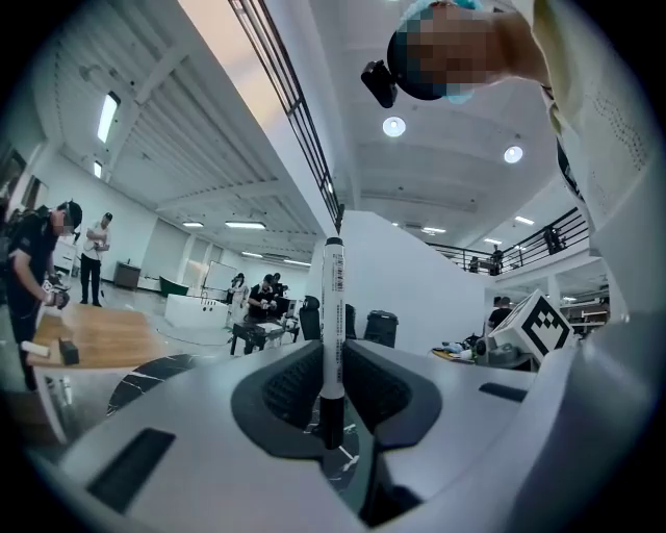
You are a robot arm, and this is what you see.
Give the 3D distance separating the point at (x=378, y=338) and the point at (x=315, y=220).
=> The straight-line distance between the point at (x=378, y=338) and the point at (x=315, y=220) is 247cm.
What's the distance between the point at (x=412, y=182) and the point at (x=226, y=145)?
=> Measured point to point, the point at (x=412, y=182) and the point at (x=226, y=145) are 591cm apart.
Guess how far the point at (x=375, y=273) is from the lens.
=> The point at (x=375, y=273) sits 372cm from the camera.
